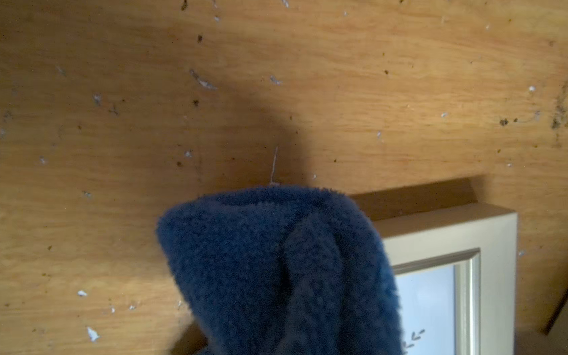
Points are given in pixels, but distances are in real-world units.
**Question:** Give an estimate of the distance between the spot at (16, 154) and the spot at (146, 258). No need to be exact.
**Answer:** ~0.07 metres

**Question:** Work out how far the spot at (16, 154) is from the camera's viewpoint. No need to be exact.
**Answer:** 0.09 metres, roughly.

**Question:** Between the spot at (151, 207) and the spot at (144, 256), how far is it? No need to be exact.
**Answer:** Estimated: 0.02 metres.

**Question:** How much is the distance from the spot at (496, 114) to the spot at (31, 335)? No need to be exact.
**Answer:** Somewhere around 0.26 metres.

